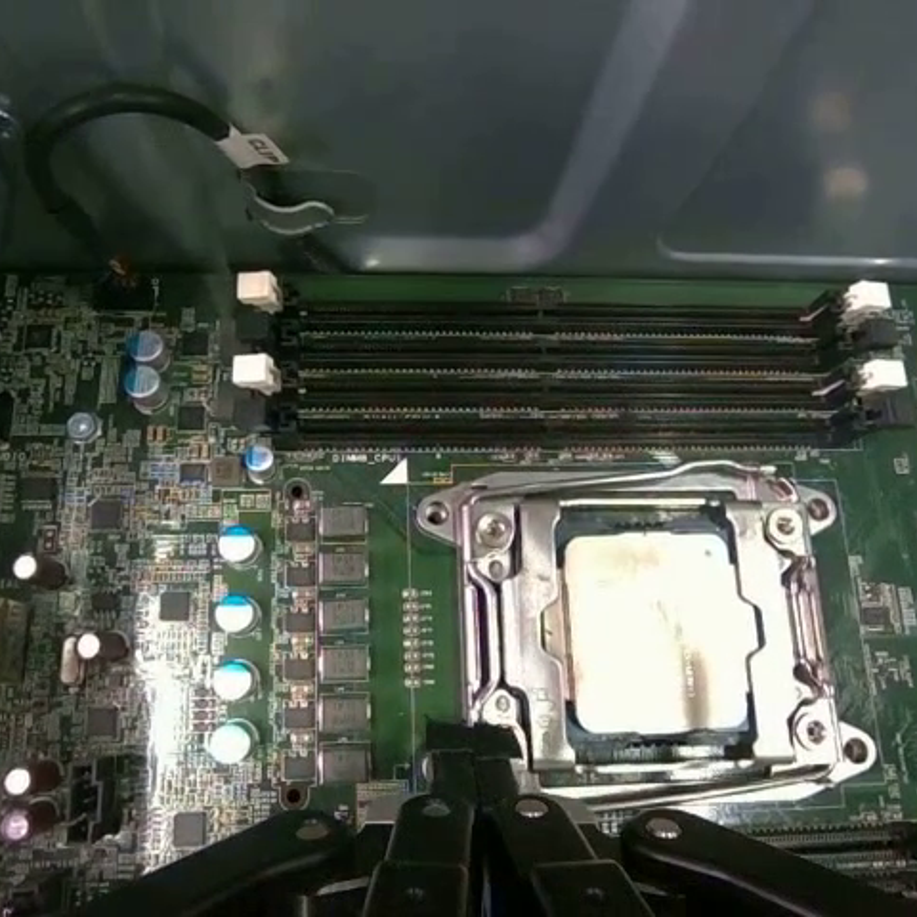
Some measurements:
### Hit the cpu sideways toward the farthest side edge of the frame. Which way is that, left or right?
Left

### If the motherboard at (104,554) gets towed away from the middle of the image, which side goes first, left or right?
Left

